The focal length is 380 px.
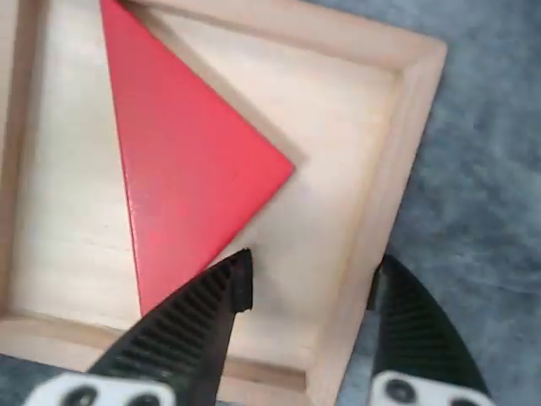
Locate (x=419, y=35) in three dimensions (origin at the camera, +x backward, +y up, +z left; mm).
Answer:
(-111, 48, -41)

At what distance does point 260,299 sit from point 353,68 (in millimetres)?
78

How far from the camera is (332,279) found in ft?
0.41

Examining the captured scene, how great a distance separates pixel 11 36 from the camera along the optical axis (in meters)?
0.11

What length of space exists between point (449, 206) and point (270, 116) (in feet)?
0.21

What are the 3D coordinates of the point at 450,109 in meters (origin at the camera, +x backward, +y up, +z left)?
(-0.114, 0.028, -0.051)

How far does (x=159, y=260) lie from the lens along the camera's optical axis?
121 millimetres

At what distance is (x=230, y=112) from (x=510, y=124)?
8.4cm

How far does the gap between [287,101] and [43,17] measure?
3.04 inches

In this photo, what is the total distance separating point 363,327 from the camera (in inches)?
5.10

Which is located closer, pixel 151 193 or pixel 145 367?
pixel 145 367

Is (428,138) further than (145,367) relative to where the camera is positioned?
Yes

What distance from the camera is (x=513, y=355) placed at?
12.9 cm

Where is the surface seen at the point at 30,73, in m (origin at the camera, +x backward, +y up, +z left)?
(-0.116, 0.040, 0.075)

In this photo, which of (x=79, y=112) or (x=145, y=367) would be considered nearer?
(x=145, y=367)

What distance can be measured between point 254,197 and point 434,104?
0.200ft

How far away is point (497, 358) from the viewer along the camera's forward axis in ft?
0.42

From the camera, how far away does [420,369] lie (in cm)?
8.0

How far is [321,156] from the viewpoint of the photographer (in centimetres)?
11.9

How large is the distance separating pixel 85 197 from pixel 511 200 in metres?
0.13

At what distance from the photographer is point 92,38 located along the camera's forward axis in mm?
114
